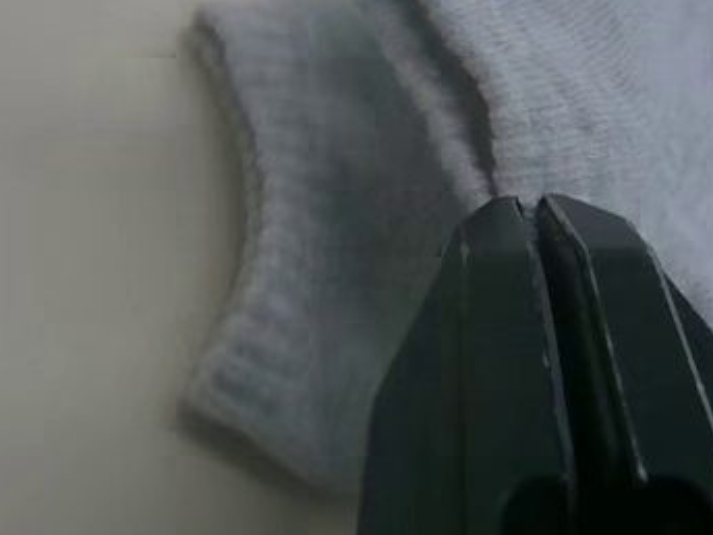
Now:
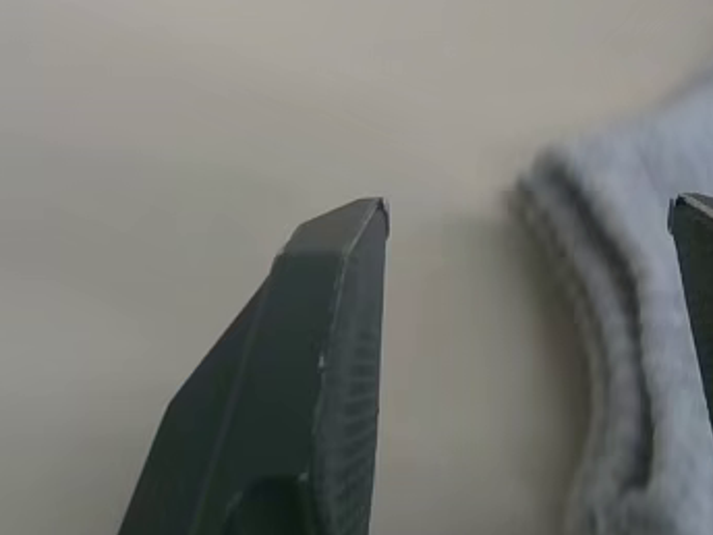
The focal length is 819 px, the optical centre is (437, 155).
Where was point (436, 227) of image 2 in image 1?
[83, 64]
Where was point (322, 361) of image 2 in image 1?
on the gripper
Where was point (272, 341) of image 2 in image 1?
on the gripper
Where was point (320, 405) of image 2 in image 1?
on the gripper
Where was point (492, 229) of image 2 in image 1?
[156, 72]
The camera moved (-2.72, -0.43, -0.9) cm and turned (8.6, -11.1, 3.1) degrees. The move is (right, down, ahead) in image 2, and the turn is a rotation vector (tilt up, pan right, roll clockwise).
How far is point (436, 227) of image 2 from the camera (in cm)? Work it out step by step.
In image 1: (83, 64)
Lens distortion: small
Without the rotation = (83, 64) rotated by (-8.6, 11.1, -3.1) degrees = (259, 203)
Parallax in x = 259 − 436 = -177 px
Pixels from centre = 259 − 437 = -178 px
Depth = (focal length × move right − pixels from centre × move ahead) ÷ parallax = (819 × (-2.72) − (-178) × (-0.9)) ÷ (-177) = (-2227.68 − 160.2) ÷ (-177) = -2387.88 ÷ (-177) = 13.5 cm
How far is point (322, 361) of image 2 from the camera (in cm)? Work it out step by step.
In image 1: it moves with the camera, so can't triangulate
Depth ≈ 6.4 cm
